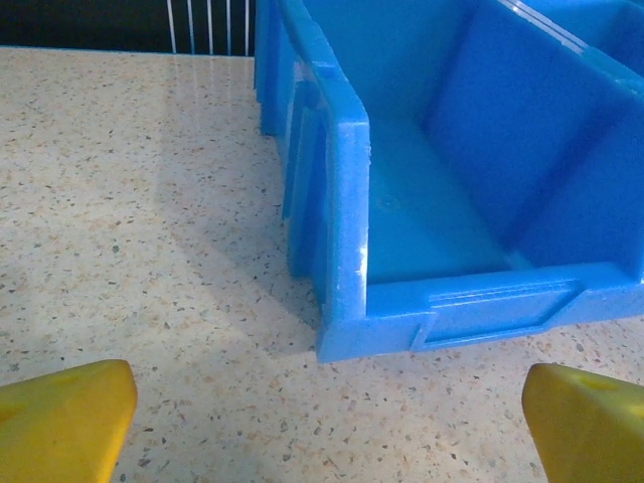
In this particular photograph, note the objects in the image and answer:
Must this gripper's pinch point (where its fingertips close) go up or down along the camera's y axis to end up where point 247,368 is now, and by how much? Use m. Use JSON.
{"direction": "down", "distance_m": 0.023}

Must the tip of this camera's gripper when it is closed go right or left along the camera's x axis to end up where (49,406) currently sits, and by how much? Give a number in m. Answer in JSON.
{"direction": "left", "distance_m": 0.049}

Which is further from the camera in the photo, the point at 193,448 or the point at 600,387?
the point at 193,448

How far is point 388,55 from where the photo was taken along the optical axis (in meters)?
0.300

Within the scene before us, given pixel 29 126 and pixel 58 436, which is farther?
pixel 29 126

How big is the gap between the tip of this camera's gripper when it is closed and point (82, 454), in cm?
5.2

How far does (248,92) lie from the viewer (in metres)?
0.344

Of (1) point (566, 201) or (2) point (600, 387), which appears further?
(1) point (566, 201)

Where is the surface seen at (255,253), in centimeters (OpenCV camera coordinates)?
(-3.8, 0.7, 22.1)

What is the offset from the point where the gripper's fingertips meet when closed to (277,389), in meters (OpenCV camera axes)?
(-0.021, 0.031, 0.078)

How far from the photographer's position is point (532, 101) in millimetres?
220

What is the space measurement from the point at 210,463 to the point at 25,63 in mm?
352

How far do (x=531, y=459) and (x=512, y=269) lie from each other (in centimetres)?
10.7

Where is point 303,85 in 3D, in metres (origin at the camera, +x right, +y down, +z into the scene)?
(-0.007, -0.059, 0.147)

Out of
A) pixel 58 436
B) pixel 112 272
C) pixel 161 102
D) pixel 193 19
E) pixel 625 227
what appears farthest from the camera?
pixel 193 19

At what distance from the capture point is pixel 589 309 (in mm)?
178

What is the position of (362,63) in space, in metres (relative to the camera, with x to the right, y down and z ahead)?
(0.031, -0.136, 0.299)

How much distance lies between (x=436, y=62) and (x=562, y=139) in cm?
13.9

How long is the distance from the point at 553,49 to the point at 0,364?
30.0 cm

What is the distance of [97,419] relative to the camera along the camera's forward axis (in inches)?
3.13

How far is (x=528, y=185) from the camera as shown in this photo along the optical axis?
0.743 ft

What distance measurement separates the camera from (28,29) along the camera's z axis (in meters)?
0.358

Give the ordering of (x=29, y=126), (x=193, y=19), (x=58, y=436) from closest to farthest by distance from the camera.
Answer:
(x=58, y=436), (x=29, y=126), (x=193, y=19)

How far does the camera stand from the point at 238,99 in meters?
0.333

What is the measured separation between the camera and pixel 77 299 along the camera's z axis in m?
0.185

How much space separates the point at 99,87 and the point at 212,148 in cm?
12.2

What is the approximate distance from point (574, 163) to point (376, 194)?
0.115 metres
